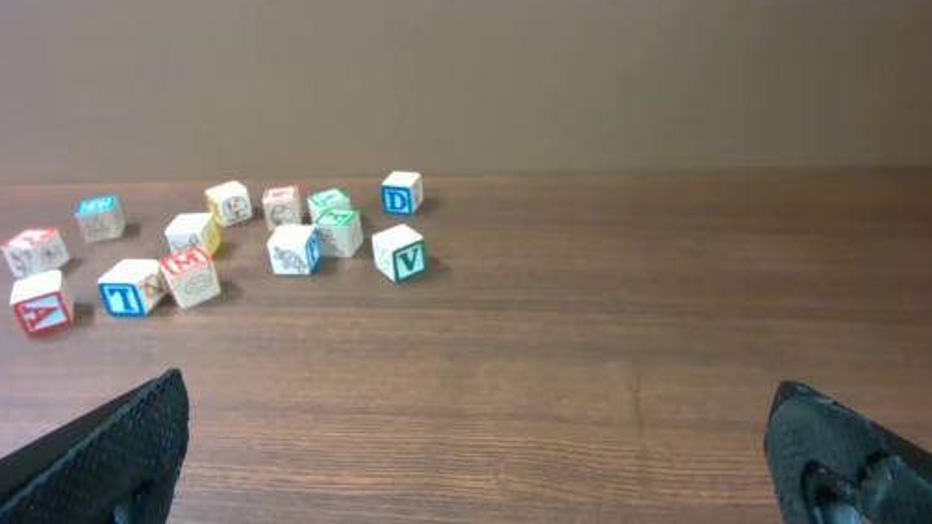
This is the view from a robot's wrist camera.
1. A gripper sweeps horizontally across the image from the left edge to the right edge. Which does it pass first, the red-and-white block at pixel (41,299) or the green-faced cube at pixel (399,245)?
the red-and-white block
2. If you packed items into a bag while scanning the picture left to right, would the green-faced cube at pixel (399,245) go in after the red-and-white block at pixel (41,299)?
yes
